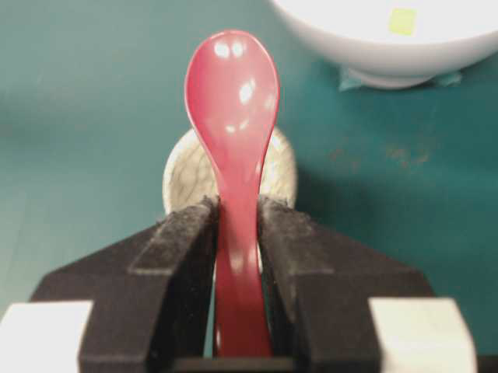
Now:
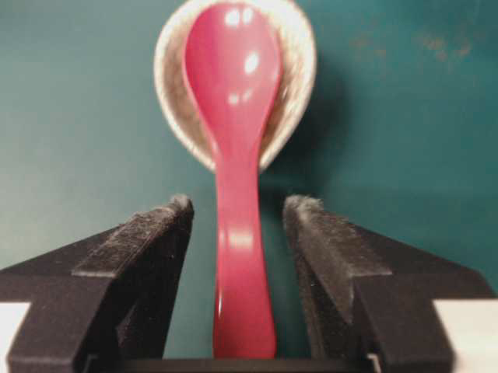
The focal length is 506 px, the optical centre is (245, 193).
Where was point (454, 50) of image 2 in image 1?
[414, 158]
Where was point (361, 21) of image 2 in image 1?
[336, 134]
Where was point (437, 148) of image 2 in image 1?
[404, 242]
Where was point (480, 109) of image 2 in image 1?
[438, 207]
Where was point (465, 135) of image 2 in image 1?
[427, 231]
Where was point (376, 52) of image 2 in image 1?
[349, 161]
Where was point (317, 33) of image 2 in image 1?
[299, 145]
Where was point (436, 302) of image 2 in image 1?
on the gripper
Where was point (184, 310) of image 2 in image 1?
out of view
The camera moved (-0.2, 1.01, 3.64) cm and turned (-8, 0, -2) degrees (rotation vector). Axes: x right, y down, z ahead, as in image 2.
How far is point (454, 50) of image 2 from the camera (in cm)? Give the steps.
Same point in image 1: (414, 158)
Lens distortion: small
Corrected for the turn = (414, 158) rotated by (8, 0, 2) degrees = (420, 92)
Shift in y = 92 - 50 = 42 px
Pixels from centre = 92 - 193 = -101 px
Depth = (focal length * move down - pixels from centre * move ahead) / shift = (506 * 1.01 - (-101) * 3.64) / 42 = (511.06 - (-367.64)) / 42 = 878.7 / 42 = 20.9 cm
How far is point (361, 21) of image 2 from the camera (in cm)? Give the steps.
Same point in image 1: (336, 134)
Lens distortion: small
Corrected for the turn = (336, 134) rotated by (8, 0, 2) degrees = (342, 64)
Shift in y = 64 - 21 = 43 px
Pixels from centre = 64 - 193 = -129 px
Depth = (focal length * move down - pixels from centre * move ahead) / shift = (506 * 1.01 - (-129) * 3.64) / 43 = (511.06 - (-469.56)) / 43 = 980.62 / 43 = 22.8 cm
